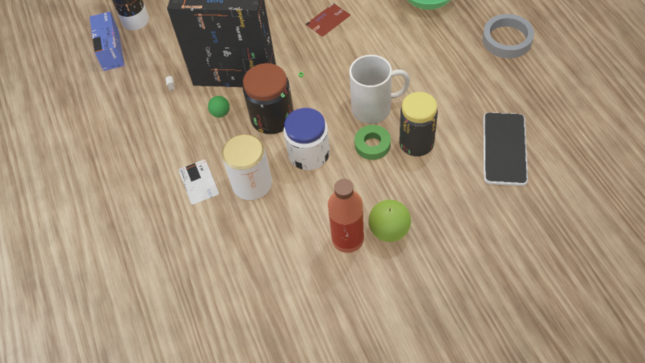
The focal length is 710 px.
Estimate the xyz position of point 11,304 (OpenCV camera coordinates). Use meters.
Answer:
(-0.532, 0.211, 1.213)

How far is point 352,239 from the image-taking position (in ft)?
3.887

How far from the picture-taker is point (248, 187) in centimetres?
125.1

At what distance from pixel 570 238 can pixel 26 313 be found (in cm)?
93.4

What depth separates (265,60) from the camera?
1.362 meters

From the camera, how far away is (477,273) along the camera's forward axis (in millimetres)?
1186

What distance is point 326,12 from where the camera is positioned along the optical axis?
1.534 m

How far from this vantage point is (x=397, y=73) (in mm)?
1308

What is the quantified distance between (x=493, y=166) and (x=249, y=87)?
46.5cm

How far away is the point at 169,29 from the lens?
1.539m

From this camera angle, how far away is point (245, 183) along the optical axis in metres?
1.239

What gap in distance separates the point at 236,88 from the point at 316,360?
590mm

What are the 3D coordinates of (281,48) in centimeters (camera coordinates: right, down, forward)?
(-8.6, -27.8, 148.7)

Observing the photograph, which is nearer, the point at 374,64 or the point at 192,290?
the point at 192,290

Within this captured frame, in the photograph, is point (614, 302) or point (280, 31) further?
point (280, 31)

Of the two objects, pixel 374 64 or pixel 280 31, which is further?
pixel 280 31

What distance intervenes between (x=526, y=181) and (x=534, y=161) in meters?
0.052
